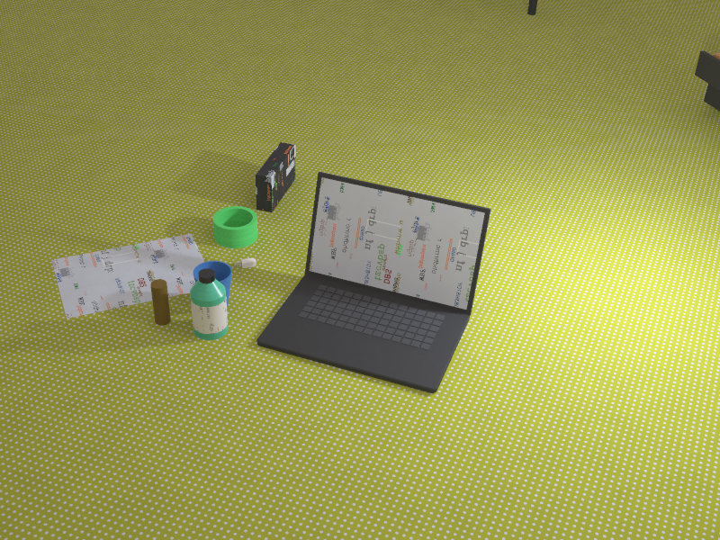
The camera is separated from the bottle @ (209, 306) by 173 cm.
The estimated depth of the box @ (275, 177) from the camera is 213 cm.
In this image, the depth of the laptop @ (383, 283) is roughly 188 cm.
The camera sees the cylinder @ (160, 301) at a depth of 177 cm.
